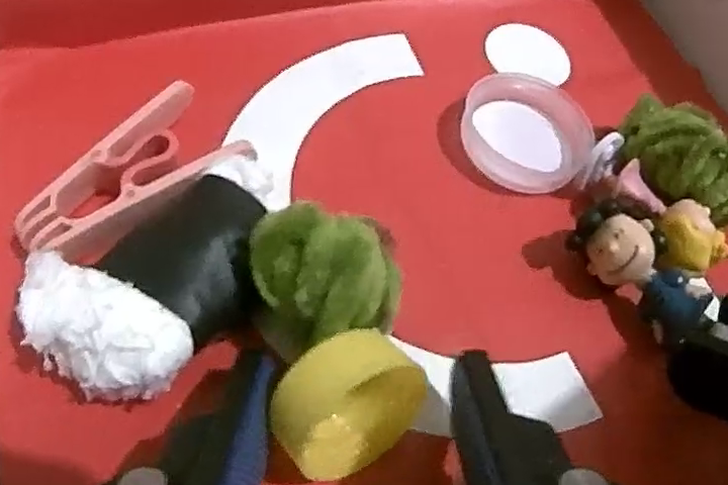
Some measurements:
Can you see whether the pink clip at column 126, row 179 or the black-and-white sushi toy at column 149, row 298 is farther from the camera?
The pink clip, I'd say.
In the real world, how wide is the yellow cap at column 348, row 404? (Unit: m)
Approximately 0.028 metres.
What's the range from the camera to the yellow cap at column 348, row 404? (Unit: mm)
About 104 millimetres.
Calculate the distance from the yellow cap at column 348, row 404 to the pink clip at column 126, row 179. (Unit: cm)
Estimated: 7.8 centimetres.
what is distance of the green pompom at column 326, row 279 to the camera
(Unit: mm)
115 millimetres, roughly.
